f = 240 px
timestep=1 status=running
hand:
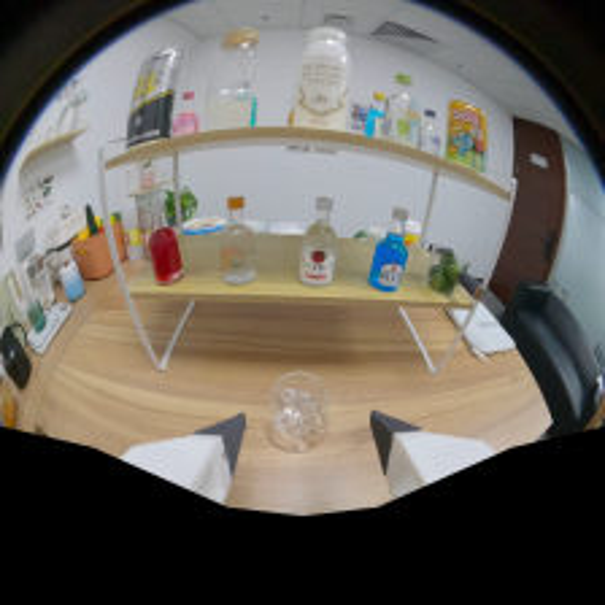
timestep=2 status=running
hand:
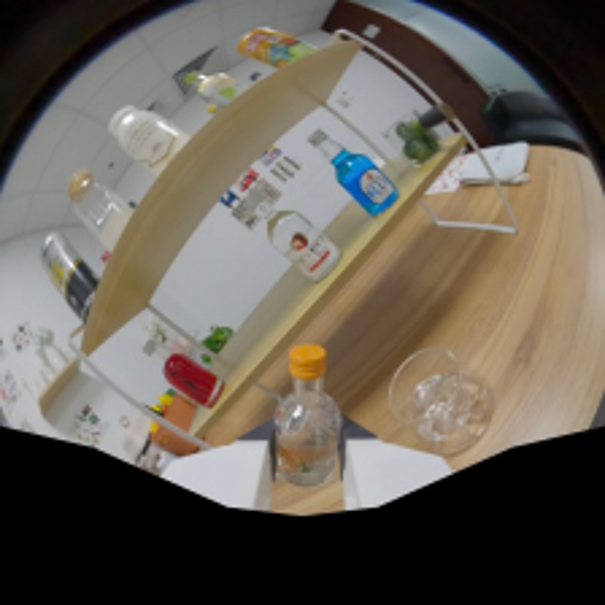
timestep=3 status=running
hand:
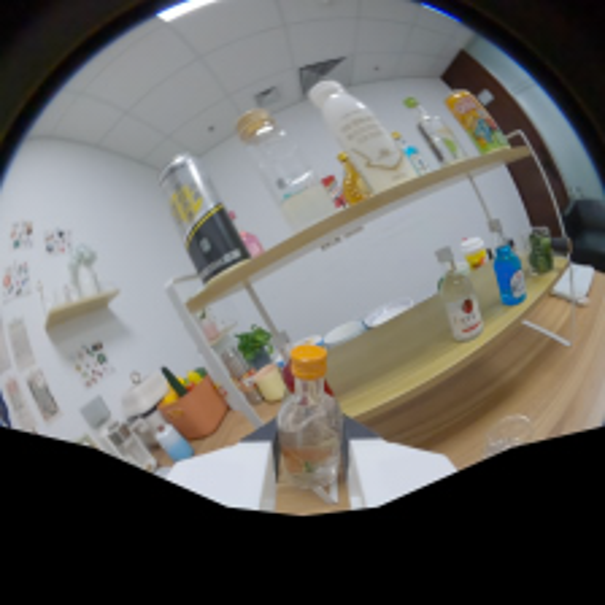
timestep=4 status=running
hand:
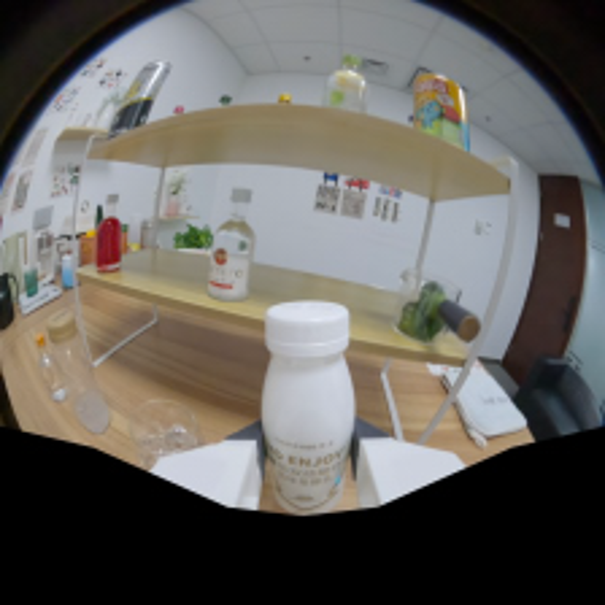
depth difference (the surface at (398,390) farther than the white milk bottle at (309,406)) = 28.7 centimeters
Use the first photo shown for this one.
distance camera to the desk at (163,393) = 30.0 centimeters
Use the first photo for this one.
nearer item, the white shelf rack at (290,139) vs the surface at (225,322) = the white shelf rack at (290,139)
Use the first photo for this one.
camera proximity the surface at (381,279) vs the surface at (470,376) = the surface at (381,279)
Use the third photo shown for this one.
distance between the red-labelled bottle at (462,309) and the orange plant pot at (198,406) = 68.7 centimeters
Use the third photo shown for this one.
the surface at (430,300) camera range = 35.3 centimeters
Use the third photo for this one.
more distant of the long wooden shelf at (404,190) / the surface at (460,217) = the surface at (460,217)
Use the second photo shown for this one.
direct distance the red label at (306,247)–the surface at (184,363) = 17.0 centimeters
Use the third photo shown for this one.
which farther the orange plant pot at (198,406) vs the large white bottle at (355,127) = the orange plant pot
